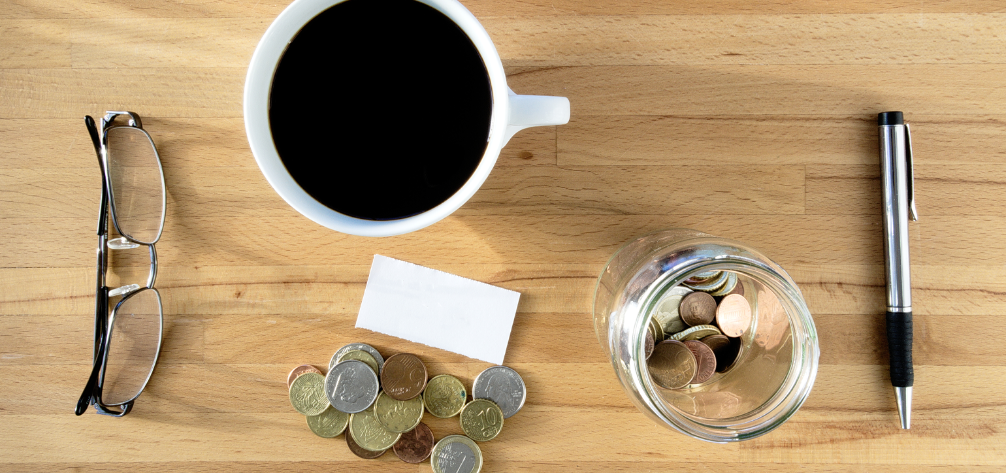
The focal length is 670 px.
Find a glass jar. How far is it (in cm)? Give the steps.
Pixel: (761, 345)
Edges: (610, 260), (799, 406)
Size in pixels = sqrt((799 - 610)^2 + (406 - 260)^2) = 239 px
Real size: about 9.3 cm
Distance from the camera = focal length * real size / size in pixels = 670 * 9.3 / 239 = 26.1 cm
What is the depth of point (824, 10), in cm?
29.0
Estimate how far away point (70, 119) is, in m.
0.295
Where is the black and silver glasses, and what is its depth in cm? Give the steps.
Pixel: (136, 229)
Edges: (121, 413), (130, 112)
Size in pixels = sqrt((130 - 121)^2 + (413 - 112)^2) = 301 px
Real size: about 13.5 cm
Distance from the camera = focal length * real size / size in pixels = 670 * 13.5 / 301 = 30.0 cm
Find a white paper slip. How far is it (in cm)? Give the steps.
Pixel: (437, 309)
Edges: (364, 289), (511, 327)
Size in pixels = sqrt((511 - 364)^2 + (327 - 289)^2) = 152 px
Real size: about 6.7 cm
Distance from the camera = focal length * real size / size in pixels = 670 * 6.7 / 152 = 29.5 cm
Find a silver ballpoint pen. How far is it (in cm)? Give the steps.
Pixel: (898, 251)
Edges: (892, 112), (905, 426)
Size in pixels = sqrt((905 - 892)^2 + (426 - 112)^2) = 314 px
Real size: about 13.7 cm
Distance from the camera = focal length * real size / size in pixels = 670 * 13.7 / 314 = 29.2 cm
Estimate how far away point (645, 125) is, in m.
0.291
